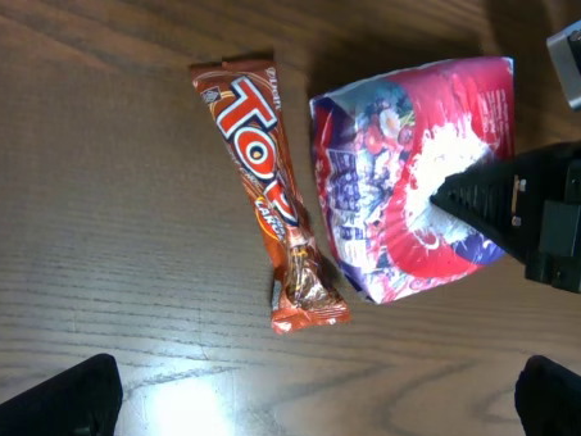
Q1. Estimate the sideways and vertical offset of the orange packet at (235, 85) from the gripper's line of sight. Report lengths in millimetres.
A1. left by 46 / up by 43

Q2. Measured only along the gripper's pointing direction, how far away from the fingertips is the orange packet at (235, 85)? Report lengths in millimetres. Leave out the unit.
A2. 176

